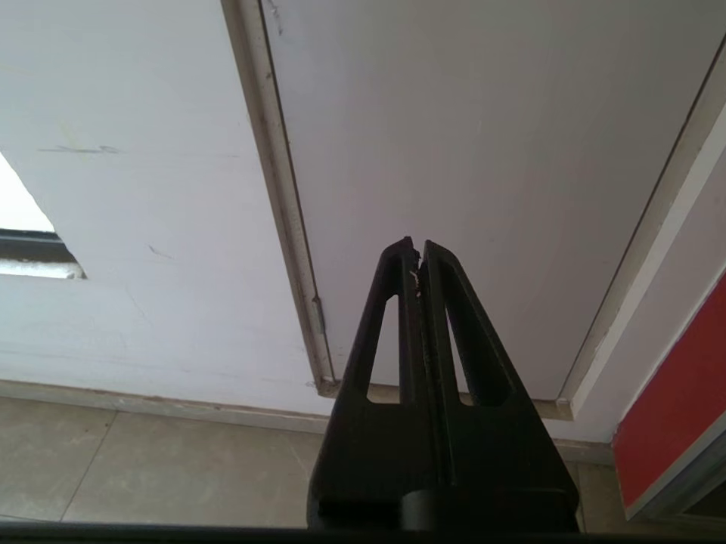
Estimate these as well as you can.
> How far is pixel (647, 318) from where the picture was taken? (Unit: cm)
76.5
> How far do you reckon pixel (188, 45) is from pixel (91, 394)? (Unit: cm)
101.3
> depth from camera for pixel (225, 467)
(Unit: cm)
117.2
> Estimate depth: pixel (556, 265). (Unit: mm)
764
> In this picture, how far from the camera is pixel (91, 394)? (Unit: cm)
124.9
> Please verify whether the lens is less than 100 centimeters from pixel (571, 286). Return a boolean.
True
